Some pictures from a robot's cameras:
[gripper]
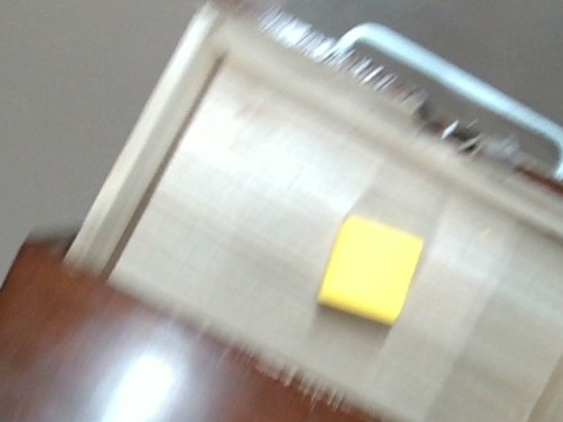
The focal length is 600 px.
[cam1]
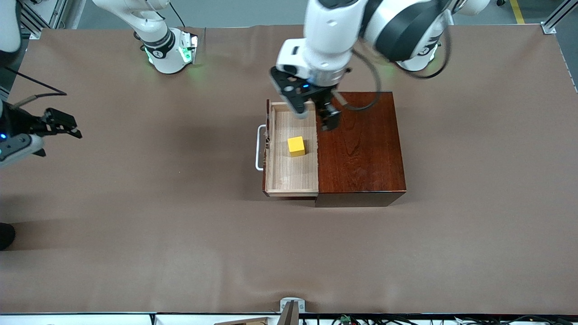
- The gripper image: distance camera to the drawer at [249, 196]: 40.1 centimeters.
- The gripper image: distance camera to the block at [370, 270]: 36.4 centimeters.
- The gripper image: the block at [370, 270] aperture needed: 5.1 centimeters.
